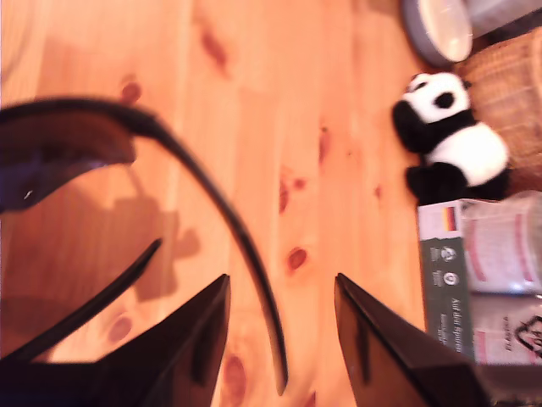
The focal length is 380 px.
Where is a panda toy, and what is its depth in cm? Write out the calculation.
Position in the image: (463, 154)
Edges: (436, 73), (464, 196)
Size in pixels = √((464 − 436)² + (196 − 73)²) = 126 px
True size ≈ 14.8 cm
Distance from the camera = focal length × true size / size in pixels = 380 × 14.8 / 126 = 44.6 cm
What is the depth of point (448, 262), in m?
0.425
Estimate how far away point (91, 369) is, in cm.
5.6
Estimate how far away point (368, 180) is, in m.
0.417
